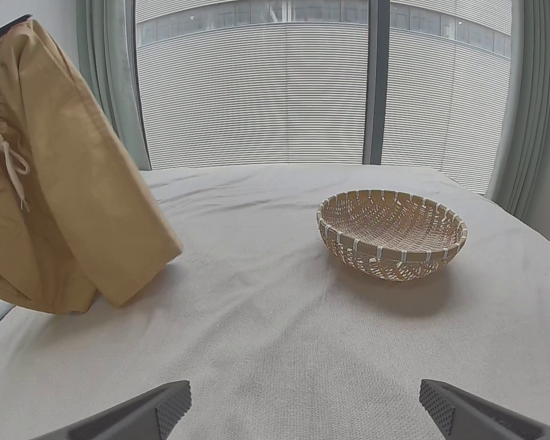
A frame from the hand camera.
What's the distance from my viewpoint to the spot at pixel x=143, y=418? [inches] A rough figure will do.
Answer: 2
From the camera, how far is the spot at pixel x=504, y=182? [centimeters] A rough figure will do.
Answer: 112
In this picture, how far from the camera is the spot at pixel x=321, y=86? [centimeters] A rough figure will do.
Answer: 133
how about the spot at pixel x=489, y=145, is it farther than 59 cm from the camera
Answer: yes
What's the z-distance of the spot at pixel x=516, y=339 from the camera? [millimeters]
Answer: 212
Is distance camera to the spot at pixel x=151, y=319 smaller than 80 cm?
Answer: yes
